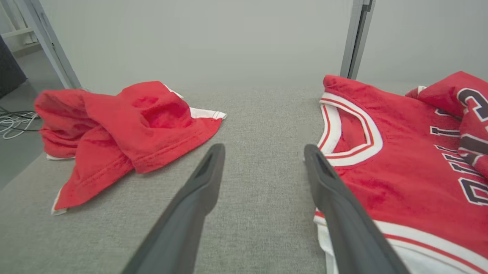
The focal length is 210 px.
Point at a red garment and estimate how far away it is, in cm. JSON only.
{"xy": [127, 130], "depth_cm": 22.4}
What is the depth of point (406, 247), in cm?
15.7
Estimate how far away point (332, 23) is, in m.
0.618
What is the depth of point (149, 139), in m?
0.237
